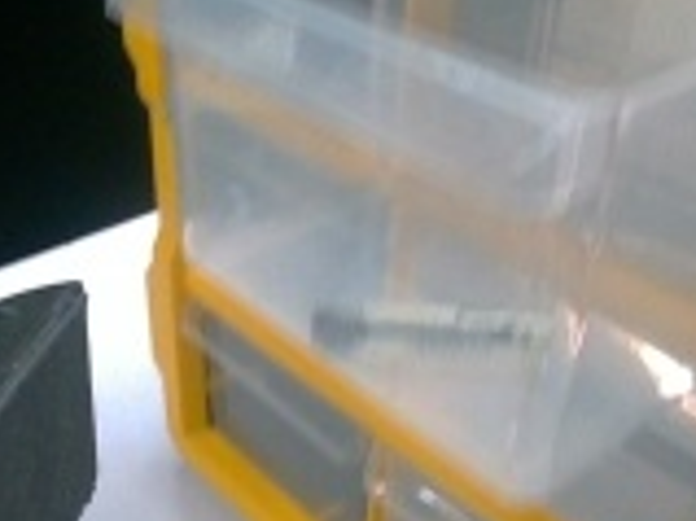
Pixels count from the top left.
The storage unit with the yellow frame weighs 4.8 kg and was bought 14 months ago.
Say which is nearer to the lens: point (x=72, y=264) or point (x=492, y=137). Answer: point (x=492, y=137)
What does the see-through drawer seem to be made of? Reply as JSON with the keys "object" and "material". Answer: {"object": "see-through drawer", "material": "plastic"}
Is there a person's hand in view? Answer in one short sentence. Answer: No, there is no hand in view.
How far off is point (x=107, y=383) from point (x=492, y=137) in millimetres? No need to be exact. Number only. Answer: 433
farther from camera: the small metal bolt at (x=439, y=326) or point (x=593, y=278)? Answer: small metal bolt at (x=439, y=326)
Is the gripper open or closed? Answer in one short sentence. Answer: It isn't possible to tell, because not enough of the gripper is in view.
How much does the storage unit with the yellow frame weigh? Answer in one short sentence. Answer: The storage unit weighs 4.8 kg.
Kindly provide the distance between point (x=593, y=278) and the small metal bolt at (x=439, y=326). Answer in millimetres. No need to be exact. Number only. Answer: 36
